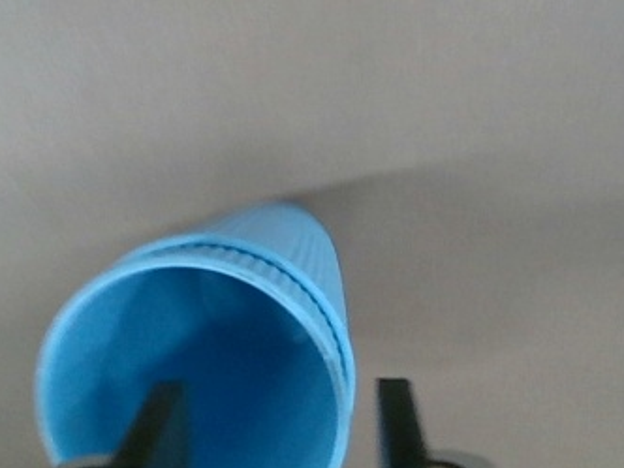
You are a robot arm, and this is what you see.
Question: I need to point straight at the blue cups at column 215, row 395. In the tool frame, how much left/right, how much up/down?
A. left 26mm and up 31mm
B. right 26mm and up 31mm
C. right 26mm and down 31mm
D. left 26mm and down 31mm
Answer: D

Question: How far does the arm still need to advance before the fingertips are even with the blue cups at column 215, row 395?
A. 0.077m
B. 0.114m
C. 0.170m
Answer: A

